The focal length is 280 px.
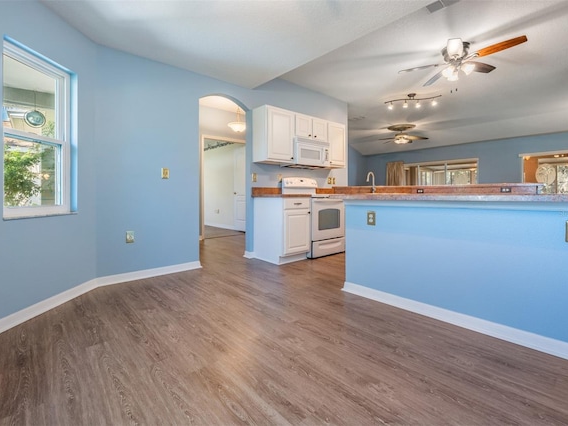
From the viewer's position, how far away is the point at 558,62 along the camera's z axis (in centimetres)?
370

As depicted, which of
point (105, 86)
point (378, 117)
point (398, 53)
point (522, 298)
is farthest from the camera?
point (378, 117)

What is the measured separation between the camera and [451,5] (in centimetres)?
253

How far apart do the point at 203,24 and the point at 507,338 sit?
3.25 m

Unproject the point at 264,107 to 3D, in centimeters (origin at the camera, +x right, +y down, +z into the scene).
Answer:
(-28, -144, 389)

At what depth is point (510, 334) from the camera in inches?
71.5

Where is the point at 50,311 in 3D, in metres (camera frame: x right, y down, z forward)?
(-1.82, 0.77, 2.15)

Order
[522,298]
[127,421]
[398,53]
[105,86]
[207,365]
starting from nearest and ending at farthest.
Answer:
[127,421] < [207,365] < [522,298] < [105,86] < [398,53]

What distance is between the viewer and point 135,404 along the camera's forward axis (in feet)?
3.96

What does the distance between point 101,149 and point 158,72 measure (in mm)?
1085

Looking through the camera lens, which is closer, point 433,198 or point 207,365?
point 207,365

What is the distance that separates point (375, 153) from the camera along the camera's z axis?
31.0ft

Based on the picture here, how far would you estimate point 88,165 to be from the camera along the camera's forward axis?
103 inches

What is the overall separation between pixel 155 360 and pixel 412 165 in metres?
9.01

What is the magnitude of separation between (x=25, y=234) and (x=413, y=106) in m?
6.08

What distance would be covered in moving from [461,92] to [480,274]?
161 inches

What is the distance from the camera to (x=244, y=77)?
3575 mm

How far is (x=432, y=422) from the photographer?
45.0 inches

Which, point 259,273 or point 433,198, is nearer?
point 433,198

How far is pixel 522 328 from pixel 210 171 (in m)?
7.59

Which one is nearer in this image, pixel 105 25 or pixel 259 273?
pixel 105 25

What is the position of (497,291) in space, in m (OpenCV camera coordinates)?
(1.36, 0.50, 1.88)

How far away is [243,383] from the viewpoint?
1.36 meters
